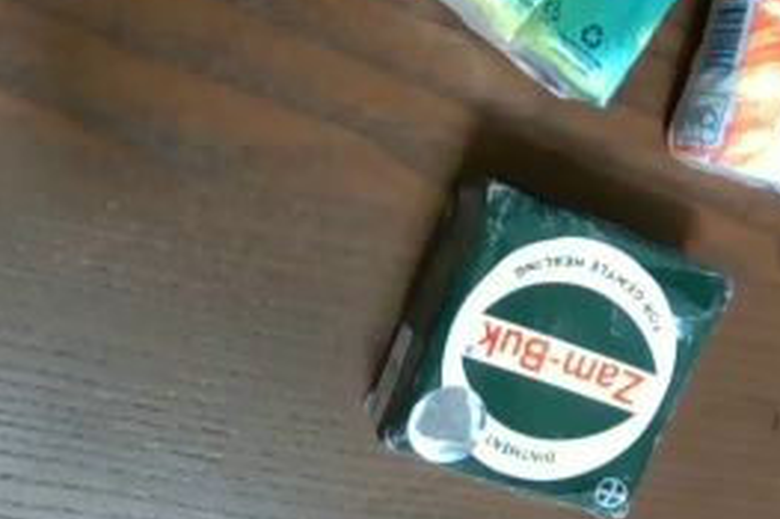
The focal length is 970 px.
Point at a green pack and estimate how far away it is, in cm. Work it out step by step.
Pixel: (562, 315)
Endpoints: (496, 482), (598, 223)
Size in the image = sqrt((598 - 496)**2 + (482 - 223)**2) = 278 px
Physical size ~ 6.1 cm
Depth = focal length * physical size / size in the image = 970 * 6.1 / 278 = 21.3 cm
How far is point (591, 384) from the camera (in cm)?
21.1
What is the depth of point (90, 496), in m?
0.22
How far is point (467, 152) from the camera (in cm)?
22.1
